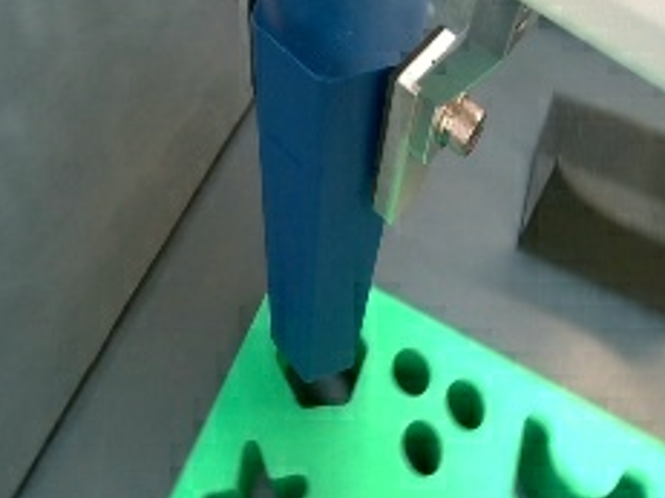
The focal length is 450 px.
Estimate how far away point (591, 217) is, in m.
0.30
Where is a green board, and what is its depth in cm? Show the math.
Position in the image: (450, 459)
Opposite edges: (200, 436), (646, 436)
Size in the image = 646 - 200 = 446 px
Physical size ~ 24.0 cm
Depth = focal length * physical size / size in the image = 450 * 24.0 / 446 = 24.2 cm
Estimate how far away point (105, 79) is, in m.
0.33
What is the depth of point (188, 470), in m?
0.24
